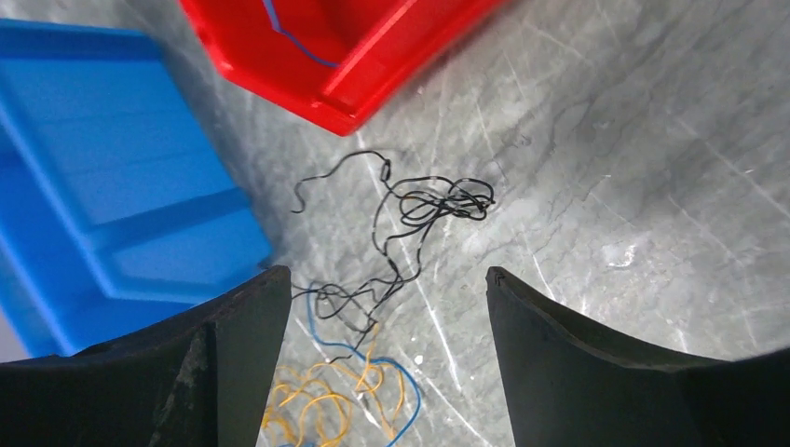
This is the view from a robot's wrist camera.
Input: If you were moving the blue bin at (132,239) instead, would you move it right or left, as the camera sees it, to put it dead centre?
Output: right
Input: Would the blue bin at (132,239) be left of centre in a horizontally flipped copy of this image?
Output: no
